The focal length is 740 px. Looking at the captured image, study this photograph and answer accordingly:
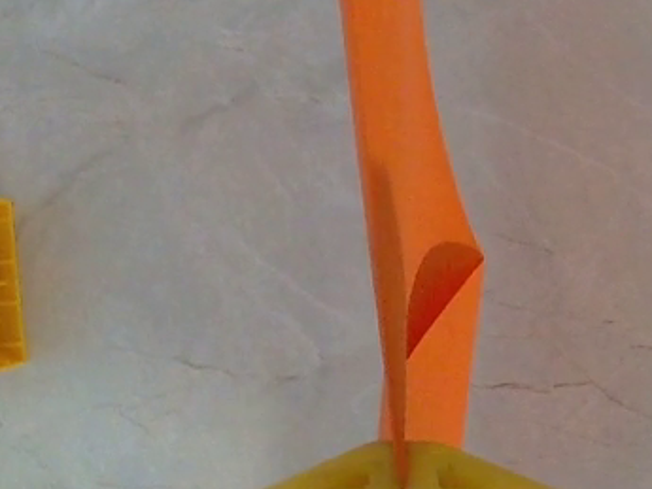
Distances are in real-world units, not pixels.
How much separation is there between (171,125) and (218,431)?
106 mm

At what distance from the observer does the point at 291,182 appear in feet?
0.779

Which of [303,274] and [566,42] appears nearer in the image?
[566,42]

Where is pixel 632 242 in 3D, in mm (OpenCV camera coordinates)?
(80, 0, 188)

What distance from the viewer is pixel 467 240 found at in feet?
0.691

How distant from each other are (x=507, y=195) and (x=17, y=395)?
0.708ft

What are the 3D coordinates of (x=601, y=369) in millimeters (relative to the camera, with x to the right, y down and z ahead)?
(74, 34, 195)

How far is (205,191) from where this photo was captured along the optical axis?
0.255 meters

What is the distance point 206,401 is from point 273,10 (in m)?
0.133

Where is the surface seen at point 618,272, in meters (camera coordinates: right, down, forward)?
(0.077, 0.008, 0.190)

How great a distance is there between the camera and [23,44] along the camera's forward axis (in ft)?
0.954

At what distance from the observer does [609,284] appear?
19.2 cm

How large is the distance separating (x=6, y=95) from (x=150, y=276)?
9.7cm

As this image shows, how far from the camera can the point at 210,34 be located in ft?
0.813

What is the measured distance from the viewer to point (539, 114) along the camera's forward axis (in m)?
0.196

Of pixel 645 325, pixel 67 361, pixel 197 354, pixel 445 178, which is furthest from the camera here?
pixel 67 361

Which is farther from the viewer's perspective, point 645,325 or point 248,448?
point 248,448

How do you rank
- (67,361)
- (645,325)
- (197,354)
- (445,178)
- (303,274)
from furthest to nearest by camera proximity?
(67,361)
(197,354)
(303,274)
(445,178)
(645,325)

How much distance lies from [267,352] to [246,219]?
4.4 centimetres

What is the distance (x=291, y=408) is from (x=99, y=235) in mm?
98

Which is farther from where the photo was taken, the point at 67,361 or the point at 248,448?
the point at 67,361

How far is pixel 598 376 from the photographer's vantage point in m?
0.196

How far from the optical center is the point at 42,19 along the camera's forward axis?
285mm
